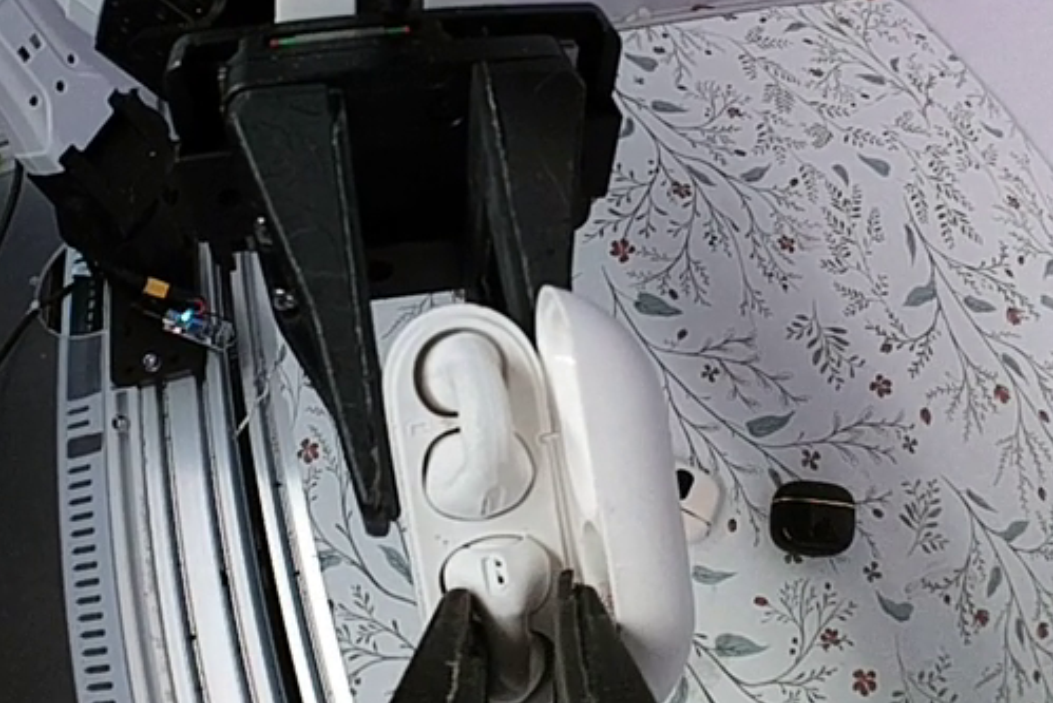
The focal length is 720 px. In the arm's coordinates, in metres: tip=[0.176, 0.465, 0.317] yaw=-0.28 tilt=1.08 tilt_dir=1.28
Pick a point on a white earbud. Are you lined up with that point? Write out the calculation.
White earbud: pixel (480, 471)
Spot straight below the gripper: (513, 682)
Error right in the picture ≈ -0.005 m
Error up in the picture ≈ 0.017 m
Picture right, in the arm's axes = (cos(yaw), sin(yaw)) = (cos(-0.28), sin(-0.28)) = (0.961, -0.276)
Picture up, in the arm's axes = (-sin(yaw), cos(yaw)) = (0.276, 0.961)
Move = error right · picture right + error up · picture up = -0.005 · (0.961, -0.276) + 0.017 · (0.276, 0.961) = (0.000, 0.018) m
Target = tip + move = (0.176, 0.465) + (0.000, 0.018) = (0.176, 0.483) m
Distance to move = √(0.000² + 0.018²) = 0.018 m
Lined up (within 0.02 m)? 0.018 < 0.02, so yes
